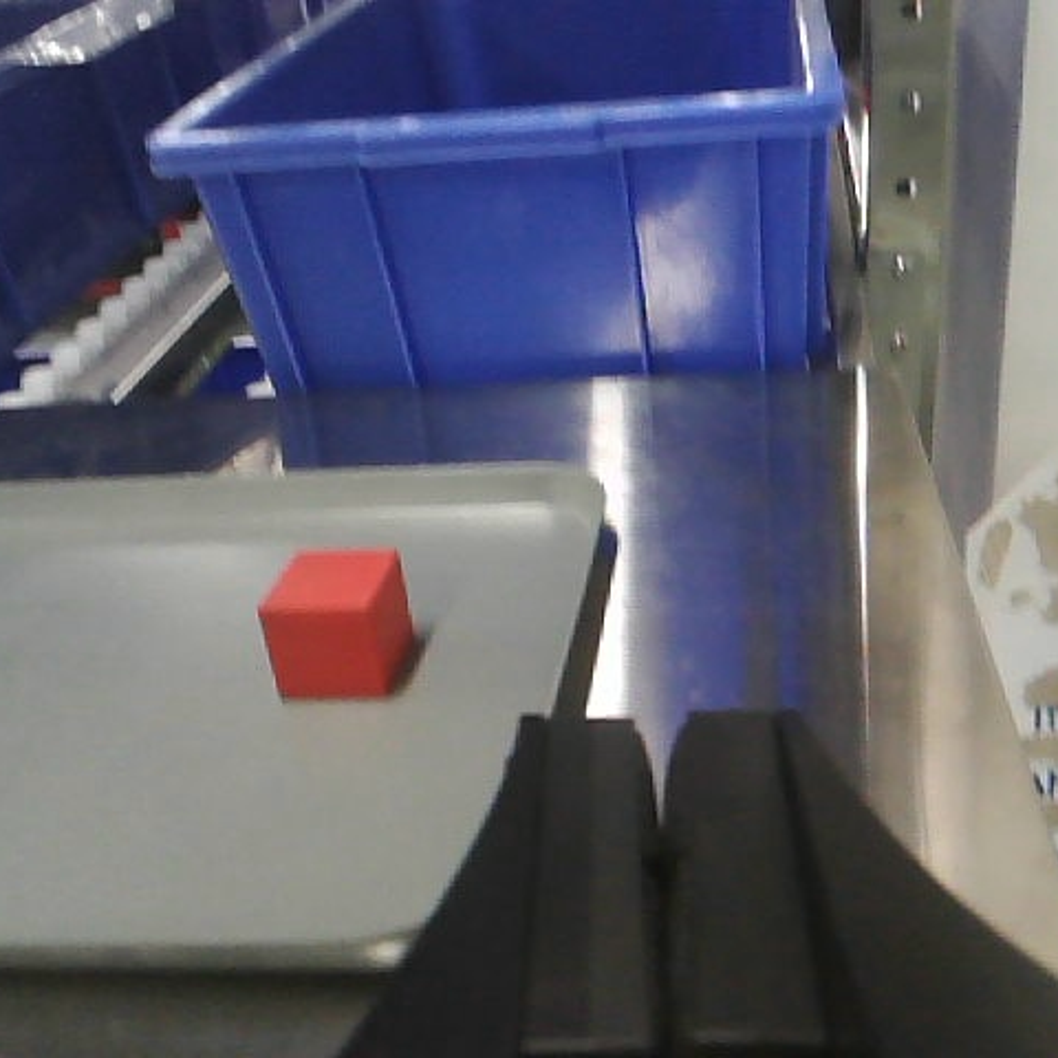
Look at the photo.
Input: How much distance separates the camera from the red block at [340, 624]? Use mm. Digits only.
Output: 339
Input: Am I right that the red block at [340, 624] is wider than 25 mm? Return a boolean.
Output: true
